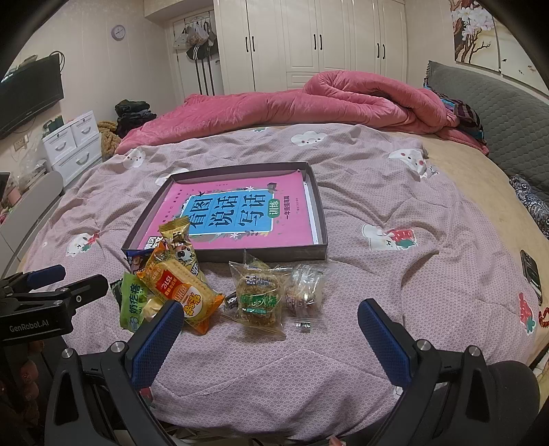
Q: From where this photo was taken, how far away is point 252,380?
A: 166 mm
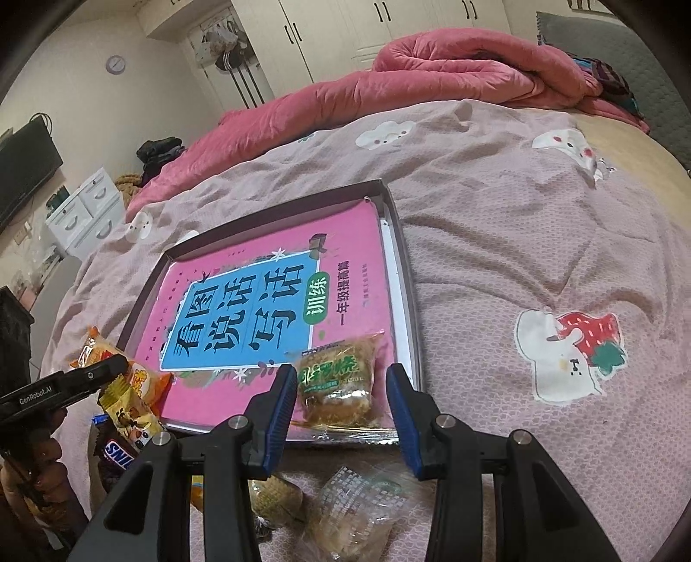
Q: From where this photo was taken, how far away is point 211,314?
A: 233 mm
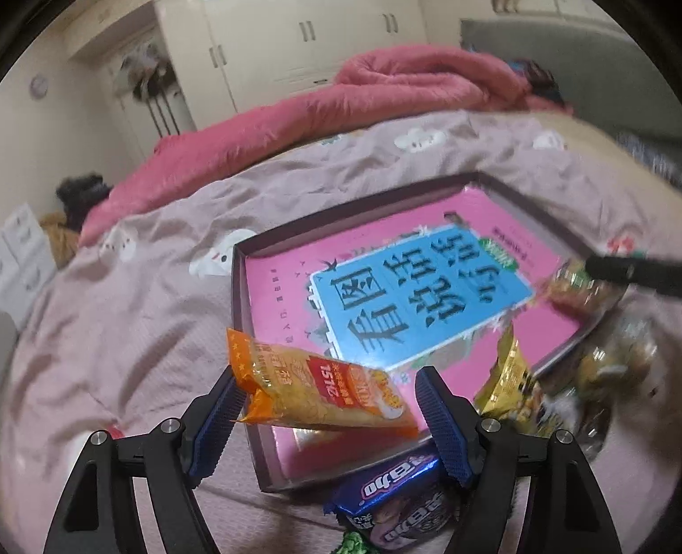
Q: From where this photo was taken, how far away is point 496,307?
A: 184 mm
